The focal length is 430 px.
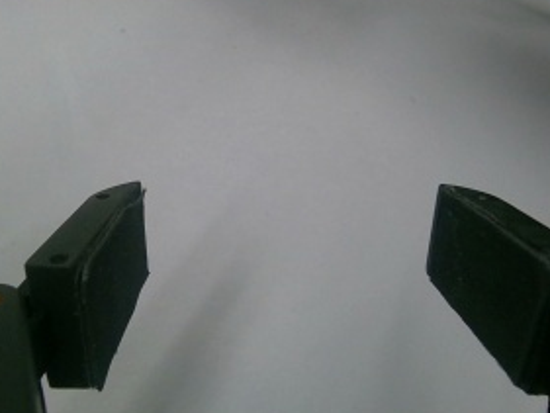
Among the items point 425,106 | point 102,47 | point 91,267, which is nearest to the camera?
point 91,267

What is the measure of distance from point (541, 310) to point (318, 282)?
0.114 metres

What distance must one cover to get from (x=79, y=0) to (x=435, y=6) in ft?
0.850

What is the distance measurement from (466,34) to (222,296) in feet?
0.921

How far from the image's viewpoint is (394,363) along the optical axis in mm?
172

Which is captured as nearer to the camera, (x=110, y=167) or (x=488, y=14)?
(x=110, y=167)

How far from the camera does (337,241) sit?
19.6cm

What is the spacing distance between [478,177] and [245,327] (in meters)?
0.161

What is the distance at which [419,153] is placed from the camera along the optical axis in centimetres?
24.3

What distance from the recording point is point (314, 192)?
0.682ft

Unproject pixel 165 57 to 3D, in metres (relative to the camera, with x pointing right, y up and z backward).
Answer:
(-0.061, 0.083, -0.232)

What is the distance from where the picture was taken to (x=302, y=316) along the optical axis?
17.2 cm

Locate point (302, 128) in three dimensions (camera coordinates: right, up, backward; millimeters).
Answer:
(14, 42, -230)

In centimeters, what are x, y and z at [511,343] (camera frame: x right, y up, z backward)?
(4.2, -2.5, -7.9)

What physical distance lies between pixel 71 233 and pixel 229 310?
0.317ft

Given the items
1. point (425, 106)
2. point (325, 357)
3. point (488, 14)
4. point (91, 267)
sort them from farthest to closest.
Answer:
1. point (488, 14)
2. point (425, 106)
3. point (325, 357)
4. point (91, 267)

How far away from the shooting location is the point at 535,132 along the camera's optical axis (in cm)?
28.0

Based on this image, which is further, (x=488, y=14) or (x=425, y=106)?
(x=488, y=14)

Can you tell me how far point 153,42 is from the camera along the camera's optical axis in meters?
0.236

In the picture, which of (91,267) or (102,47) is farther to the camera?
(102,47)

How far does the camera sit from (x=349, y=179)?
21.9 centimetres

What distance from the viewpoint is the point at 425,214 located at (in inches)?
8.64

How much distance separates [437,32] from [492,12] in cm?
7.1
